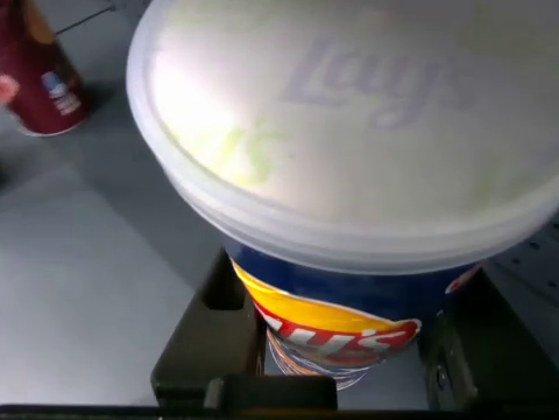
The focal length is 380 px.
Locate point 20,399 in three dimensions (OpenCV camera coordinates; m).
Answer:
(-0.150, 0.110, 0.231)

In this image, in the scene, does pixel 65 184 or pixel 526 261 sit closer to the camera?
pixel 526 261

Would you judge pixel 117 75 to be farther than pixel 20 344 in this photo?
Yes

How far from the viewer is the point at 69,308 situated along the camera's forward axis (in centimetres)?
26.0

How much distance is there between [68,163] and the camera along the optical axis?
328mm

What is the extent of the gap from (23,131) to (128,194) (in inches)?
4.86

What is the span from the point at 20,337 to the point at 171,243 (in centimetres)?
10.7

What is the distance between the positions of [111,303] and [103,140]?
15.1 cm

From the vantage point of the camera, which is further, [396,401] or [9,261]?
[9,261]

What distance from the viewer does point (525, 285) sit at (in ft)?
0.838

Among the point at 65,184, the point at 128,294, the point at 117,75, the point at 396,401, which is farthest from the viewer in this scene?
the point at 117,75

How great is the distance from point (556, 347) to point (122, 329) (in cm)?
27.7

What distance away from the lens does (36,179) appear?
0.320 meters

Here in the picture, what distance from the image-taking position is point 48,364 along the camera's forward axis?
241mm

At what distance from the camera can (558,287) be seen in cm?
23.8

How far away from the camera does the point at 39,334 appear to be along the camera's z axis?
0.824 feet

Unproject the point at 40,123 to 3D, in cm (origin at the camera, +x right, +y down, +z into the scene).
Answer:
(-19.2, -7.0, 31.9)

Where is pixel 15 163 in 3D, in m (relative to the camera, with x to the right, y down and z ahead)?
(-0.219, -0.038, 0.331)

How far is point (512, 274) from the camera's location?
0.846ft

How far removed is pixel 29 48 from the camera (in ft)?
0.899

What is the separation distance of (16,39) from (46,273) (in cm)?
15.9

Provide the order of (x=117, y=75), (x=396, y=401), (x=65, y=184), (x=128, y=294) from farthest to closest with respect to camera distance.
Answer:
(x=117, y=75)
(x=65, y=184)
(x=128, y=294)
(x=396, y=401)

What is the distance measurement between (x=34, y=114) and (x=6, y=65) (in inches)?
1.78
